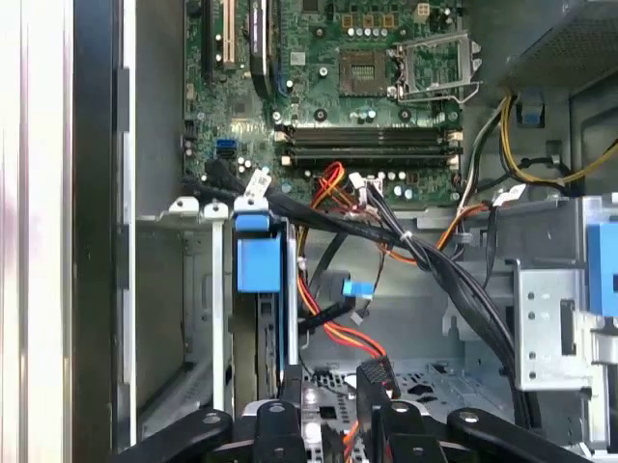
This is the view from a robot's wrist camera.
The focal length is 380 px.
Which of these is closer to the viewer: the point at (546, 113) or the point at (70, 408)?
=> The point at (70, 408)
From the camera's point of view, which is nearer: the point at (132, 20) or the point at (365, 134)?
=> The point at (132, 20)
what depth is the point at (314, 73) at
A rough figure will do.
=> 34 cm
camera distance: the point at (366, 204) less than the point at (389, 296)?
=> Yes
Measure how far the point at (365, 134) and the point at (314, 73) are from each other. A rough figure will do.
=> 7 cm
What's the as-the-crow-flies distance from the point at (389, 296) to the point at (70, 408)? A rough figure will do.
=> 26 cm
